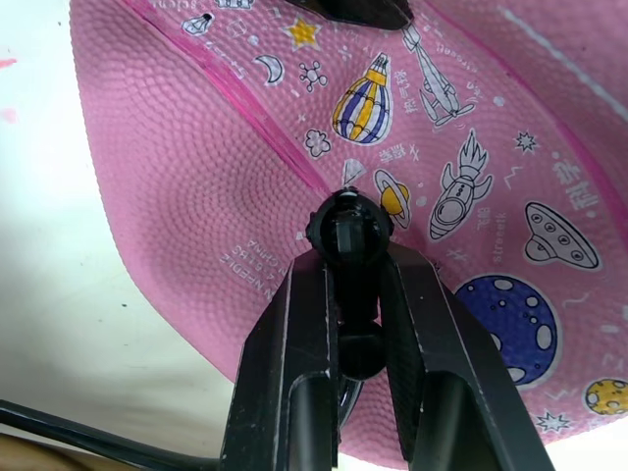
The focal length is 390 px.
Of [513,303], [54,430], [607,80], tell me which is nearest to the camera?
[607,80]

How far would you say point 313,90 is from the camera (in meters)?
0.099

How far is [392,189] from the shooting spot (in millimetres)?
107

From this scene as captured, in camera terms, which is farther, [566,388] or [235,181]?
[235,181]

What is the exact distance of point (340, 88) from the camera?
0.101 metres

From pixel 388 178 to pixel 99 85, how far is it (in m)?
0.077

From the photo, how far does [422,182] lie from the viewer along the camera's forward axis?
0.103 metres

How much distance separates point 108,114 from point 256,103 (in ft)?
0.121

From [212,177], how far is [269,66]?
3.1 centimetres

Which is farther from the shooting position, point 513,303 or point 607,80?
point 513,303

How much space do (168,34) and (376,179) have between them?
0.205ft

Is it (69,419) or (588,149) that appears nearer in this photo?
(588,149)

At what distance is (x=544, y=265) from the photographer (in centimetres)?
8.5

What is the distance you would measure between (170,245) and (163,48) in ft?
0.159

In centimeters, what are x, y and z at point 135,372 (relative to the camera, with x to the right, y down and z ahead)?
(-8.0, 6.2, 17.2)

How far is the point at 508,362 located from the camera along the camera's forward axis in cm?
8.5

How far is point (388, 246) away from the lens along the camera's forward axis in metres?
0.094

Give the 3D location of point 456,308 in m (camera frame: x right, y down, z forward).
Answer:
(0.026, 0.014, 0.071)

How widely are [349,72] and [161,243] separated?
0.067 metres

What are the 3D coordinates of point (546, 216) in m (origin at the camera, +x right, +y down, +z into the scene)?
(0.051, -0.004, 0.085)

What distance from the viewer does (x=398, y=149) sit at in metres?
0.104

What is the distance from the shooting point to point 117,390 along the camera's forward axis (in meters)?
0.170

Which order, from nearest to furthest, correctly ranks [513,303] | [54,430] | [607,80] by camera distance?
[607,80] < [513,303] < [54,430]
